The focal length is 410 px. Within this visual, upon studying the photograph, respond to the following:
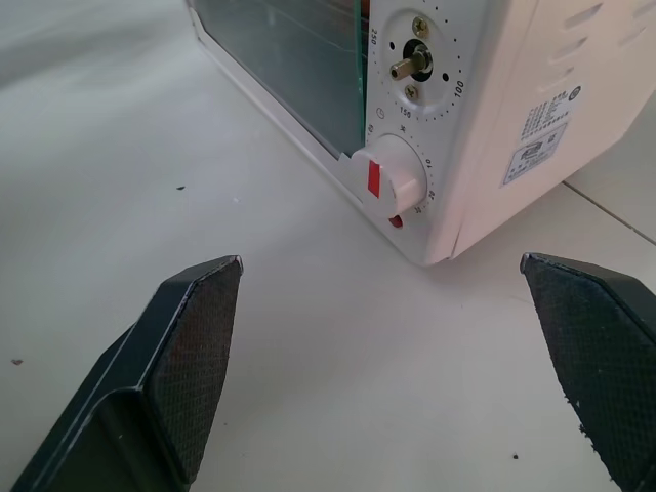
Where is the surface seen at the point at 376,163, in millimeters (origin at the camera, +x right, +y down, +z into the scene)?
(26, -40, 198)

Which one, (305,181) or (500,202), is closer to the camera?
(500,202)

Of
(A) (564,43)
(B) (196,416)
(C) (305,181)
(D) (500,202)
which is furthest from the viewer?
(C) (305,181)

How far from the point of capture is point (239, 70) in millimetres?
346

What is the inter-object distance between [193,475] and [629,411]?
7.4cm

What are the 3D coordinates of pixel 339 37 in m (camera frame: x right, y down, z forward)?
(0.008, -0.103, 0.198)

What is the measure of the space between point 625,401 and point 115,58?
1.698ft

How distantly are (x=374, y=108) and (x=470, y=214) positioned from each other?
73 mm

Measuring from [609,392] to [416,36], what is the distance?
132mm

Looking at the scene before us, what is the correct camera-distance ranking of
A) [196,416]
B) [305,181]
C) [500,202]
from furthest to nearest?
[305,181] → [500,202] → [196,416]

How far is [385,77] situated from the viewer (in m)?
0.18

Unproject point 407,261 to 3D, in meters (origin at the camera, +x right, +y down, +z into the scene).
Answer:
(0.054, 0.010, 0.259)

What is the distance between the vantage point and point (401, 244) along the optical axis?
0.23 meters

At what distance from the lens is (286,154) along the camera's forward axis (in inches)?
12.93

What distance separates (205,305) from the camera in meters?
0.08

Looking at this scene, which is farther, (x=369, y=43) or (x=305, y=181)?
(x=305, y=181)

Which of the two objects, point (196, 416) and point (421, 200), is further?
point (421, 200)

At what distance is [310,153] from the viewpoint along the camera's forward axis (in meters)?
0.31

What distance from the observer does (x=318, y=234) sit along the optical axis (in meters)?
0.28

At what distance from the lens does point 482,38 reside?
0.13 m

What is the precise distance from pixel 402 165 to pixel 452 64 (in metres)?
0.06

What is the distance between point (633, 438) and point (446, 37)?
12.6 centimetres

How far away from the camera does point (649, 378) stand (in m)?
0.06
